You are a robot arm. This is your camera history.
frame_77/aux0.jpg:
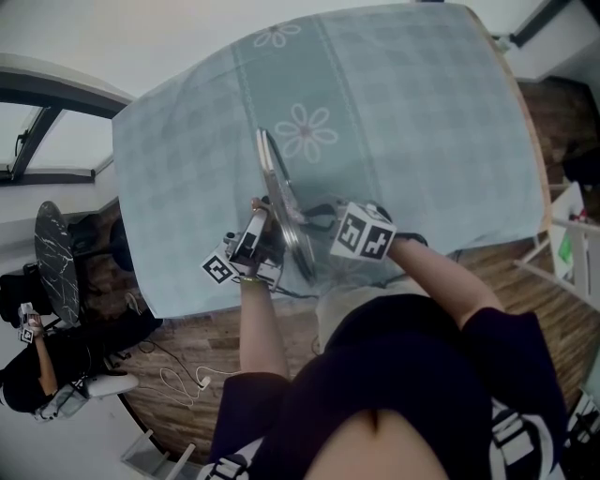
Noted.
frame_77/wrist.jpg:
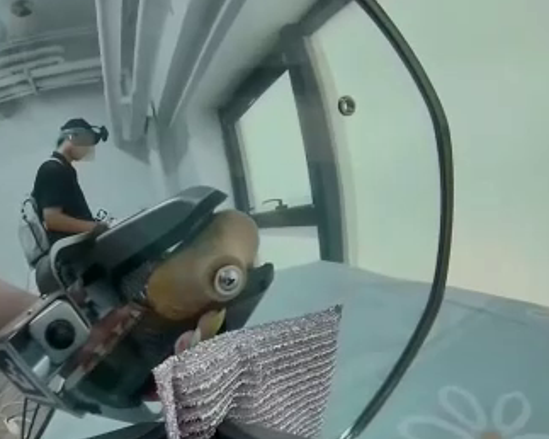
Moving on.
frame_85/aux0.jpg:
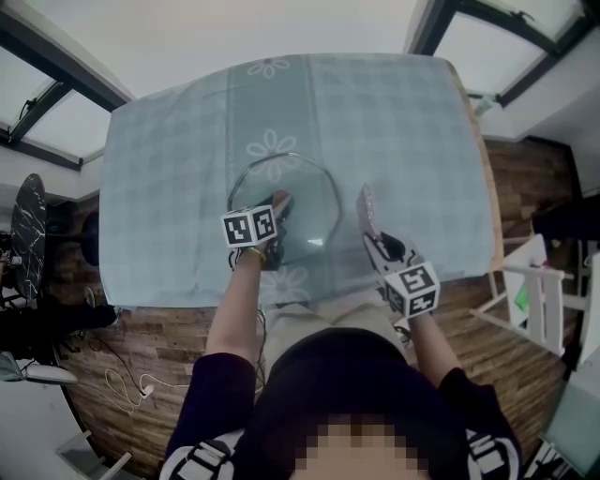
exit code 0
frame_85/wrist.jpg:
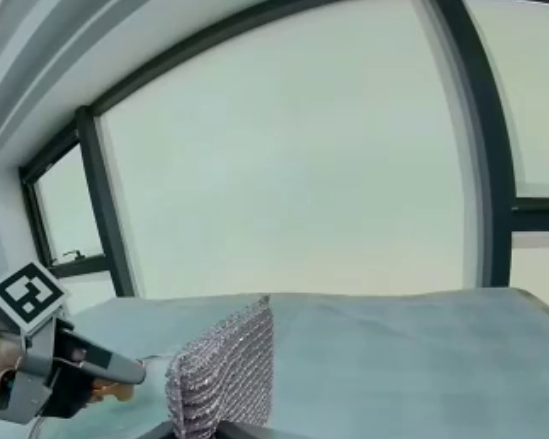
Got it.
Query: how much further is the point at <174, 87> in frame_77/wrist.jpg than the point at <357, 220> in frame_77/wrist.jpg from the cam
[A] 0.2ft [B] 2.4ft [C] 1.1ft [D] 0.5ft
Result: [B] 2.4ft
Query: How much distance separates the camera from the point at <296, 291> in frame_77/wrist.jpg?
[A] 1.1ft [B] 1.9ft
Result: [B] 1.9ft
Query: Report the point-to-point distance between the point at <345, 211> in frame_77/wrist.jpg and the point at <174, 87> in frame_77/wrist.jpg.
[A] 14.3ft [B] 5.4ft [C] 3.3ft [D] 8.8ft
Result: [B] 5.4ft
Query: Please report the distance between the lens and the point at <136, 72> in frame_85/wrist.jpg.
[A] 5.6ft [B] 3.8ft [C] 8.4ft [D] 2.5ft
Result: [B] 3.8ft
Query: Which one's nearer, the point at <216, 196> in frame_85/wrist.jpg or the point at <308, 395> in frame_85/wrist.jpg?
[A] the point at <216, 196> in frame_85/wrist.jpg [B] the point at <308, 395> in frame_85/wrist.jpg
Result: [B] the point at <308, 395> in frame_85/wrist.jpg
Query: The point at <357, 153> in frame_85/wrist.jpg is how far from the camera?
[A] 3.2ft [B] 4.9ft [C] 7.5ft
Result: [A] 3.2ft
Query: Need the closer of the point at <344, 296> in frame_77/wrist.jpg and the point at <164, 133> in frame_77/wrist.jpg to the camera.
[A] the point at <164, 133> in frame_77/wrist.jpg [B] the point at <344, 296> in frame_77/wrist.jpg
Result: [B] the point at <344, 296> in frame_77/wrist.jpg
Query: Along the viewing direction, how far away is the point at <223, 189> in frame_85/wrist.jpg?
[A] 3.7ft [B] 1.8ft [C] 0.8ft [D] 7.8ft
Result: [A] 3.7ft
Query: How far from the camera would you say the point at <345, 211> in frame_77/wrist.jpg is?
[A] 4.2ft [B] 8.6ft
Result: [A] 4.2ft
